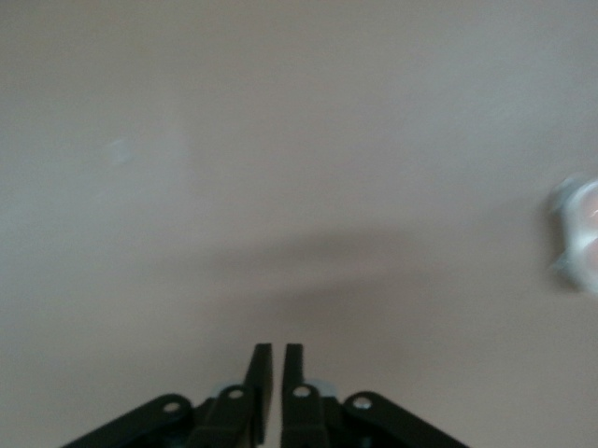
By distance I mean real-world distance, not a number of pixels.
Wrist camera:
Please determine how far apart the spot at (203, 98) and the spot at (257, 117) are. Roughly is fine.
Looks like 71 millimetres.
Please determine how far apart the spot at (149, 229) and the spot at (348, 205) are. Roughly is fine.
Looks like 254 millimetres.
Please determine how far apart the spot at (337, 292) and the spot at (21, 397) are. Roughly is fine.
Looks like 522 millimetres.
